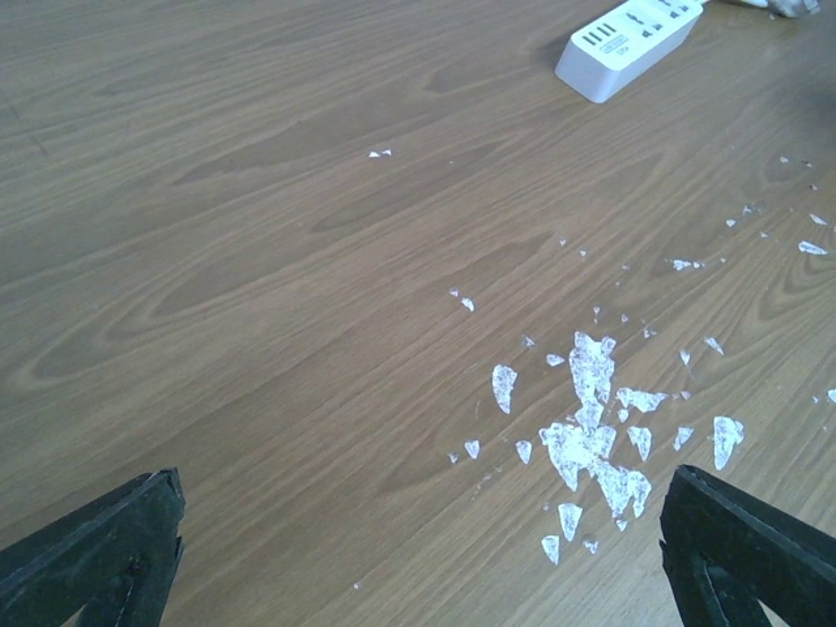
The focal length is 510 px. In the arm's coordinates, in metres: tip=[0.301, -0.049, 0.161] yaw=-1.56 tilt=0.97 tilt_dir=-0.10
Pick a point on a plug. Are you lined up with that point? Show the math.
Plug: at (625, 42)
Spot straight below the gripper: (364, 565)
Error right in the picture ≈ 0.187 m
Error up in the picture ≈ 0.372 m
Picture right, in the arm's axes = (cos(yaw), sin(yaw)) = (cos(-1.56), sin(-1.56)) = (0.011, -1.000)
Picture up, in the arm's axes = (-sin(yaw), cos(yaw)) = (1.000, 0.011)
Move = error right × picture right + error up × picture up = 0.187 × (0.011, -1.000) + 0.372 × (1.000, 0.011) = (0.374, -0.183) m
Target = tip + move = (0.301, -0.049) + (0.374, -0.183) = (0.675, -0.232) m
Distance to move = √(0.374² + (-0.183)²) = 0.416 m
Lined up (within 0.02 m)? 0.416 ≥ 0.02, so no
